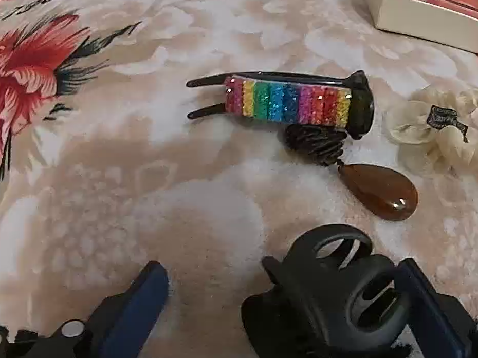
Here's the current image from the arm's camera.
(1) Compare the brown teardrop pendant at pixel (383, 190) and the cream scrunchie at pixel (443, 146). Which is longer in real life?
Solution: The cream scrunchie.
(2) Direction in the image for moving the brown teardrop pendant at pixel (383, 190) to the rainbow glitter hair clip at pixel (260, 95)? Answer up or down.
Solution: Up.
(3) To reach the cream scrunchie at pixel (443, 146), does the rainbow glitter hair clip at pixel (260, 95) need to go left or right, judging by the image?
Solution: Right.
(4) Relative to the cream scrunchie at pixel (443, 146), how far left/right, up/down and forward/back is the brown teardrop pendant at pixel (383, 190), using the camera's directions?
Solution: 34 mm left, then 21 mm down, then 4 mm back.
